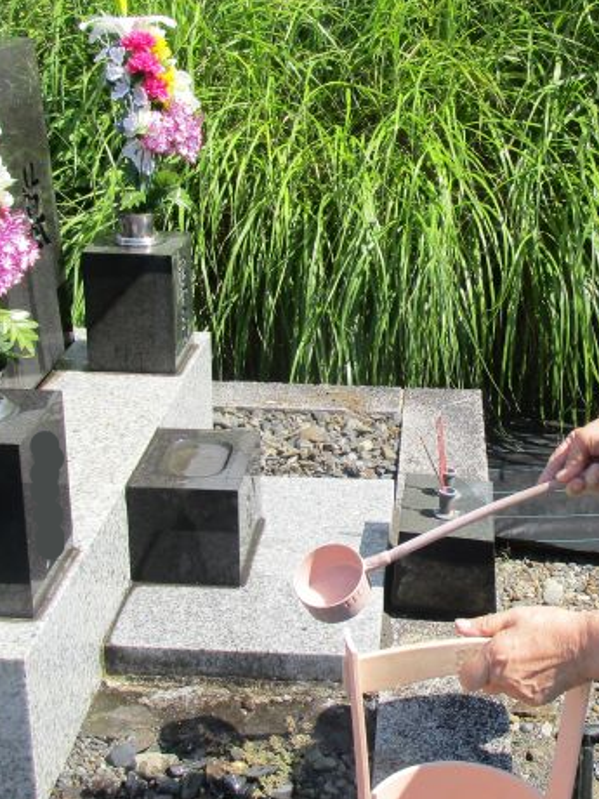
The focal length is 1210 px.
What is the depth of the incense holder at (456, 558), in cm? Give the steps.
Edges: (430, 474), (431, 621)
Real size ≈ 33.8 cm
Size in pixels = √((431 − 430)² + (621 − 474)²) = 147 px
Depth = focal length × real size ÷ size in pixels = 1210 × 33.8 ÷ 147 = 278.2 cm
